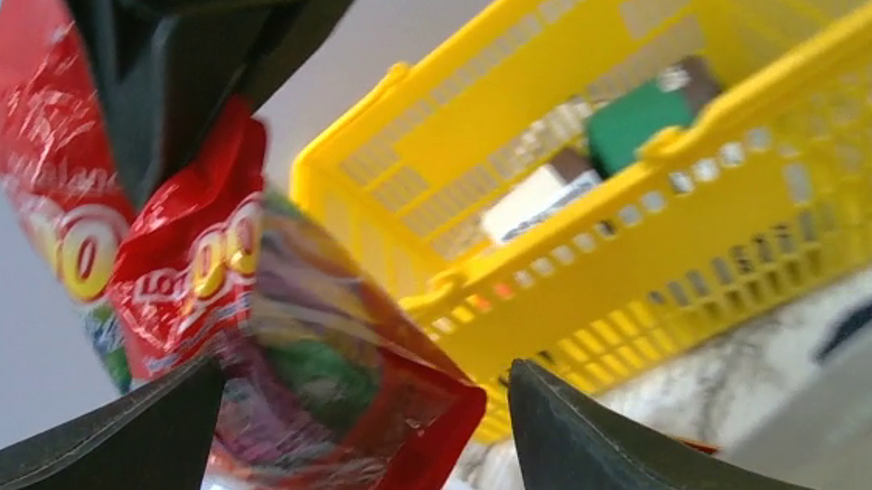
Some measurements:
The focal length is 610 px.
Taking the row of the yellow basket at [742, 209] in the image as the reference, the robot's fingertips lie below it.
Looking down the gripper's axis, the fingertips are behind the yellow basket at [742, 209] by 21.1 cm.
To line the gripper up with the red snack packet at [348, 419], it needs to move 0.2 cm left.
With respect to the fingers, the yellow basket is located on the right.
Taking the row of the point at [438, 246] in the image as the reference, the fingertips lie below it.
